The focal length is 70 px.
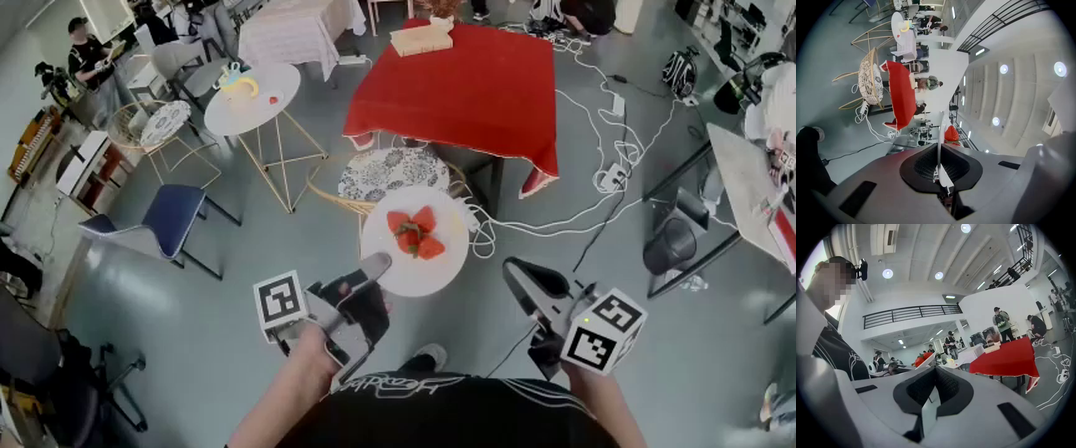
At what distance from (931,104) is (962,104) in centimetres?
371.2

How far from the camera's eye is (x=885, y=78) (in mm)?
1095

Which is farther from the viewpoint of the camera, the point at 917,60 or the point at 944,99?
the point at 944,99

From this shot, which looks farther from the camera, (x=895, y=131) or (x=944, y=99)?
(x=944, y=99)

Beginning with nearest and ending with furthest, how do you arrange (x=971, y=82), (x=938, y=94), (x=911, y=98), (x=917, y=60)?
(x=911, y=98) < (x=917, y=60) < (x=938, y=94) < (x=971, y=82)

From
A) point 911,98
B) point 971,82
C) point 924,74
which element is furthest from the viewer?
point 971,82

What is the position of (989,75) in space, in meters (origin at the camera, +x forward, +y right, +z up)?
(4.233, 4.194, 2.972)

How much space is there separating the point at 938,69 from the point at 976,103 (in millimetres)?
4722

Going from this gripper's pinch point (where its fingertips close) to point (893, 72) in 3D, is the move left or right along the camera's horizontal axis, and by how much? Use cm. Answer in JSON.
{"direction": "left", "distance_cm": 46.4}

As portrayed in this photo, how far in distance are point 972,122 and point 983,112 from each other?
1.282 metres

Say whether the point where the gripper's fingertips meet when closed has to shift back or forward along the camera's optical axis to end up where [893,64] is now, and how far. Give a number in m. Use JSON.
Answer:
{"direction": "forward", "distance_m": 0.404}

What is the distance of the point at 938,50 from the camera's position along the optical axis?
9.869 ft

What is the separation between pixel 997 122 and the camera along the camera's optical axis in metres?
3.072

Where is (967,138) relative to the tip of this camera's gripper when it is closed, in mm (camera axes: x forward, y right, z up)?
(4325, 2178, -1999)

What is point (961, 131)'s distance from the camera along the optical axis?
5437mm

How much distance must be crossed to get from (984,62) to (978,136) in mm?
6024

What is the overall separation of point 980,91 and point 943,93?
3.810 metres

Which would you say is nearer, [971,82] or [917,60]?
[917,60]

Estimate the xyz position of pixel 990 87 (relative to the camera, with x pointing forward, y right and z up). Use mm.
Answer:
(4285, 4211, 1906)

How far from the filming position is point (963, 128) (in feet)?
20.057

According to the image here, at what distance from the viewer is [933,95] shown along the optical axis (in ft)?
12.632

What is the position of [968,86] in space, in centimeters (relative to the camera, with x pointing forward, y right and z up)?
(632.6, 318.4, 253.9)

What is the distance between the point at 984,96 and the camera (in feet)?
16.221

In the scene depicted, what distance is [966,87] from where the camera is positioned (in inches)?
245.32

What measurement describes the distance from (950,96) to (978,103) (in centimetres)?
335.4

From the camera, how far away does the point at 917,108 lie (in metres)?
3.201

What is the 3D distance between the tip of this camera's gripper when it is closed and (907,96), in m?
0.857
